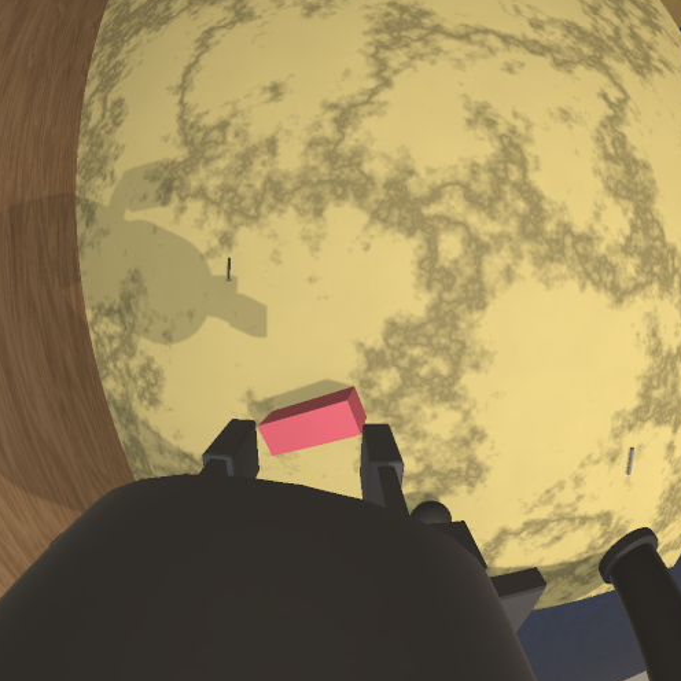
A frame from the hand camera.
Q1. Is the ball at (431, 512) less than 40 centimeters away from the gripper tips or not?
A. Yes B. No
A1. A. Yes

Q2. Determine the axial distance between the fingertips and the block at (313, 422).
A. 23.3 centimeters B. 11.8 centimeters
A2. B. 11.8 centimeters

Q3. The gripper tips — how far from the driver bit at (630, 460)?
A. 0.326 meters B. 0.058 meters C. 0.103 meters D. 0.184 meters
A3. A. 0.326 meters

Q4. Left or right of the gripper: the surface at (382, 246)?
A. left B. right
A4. B. right

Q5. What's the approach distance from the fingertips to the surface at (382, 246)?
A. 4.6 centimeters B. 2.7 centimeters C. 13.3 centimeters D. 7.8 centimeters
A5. C. 13.3 centimeters

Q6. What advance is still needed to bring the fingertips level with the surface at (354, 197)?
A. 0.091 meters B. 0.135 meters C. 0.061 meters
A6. B. 0.135 meters

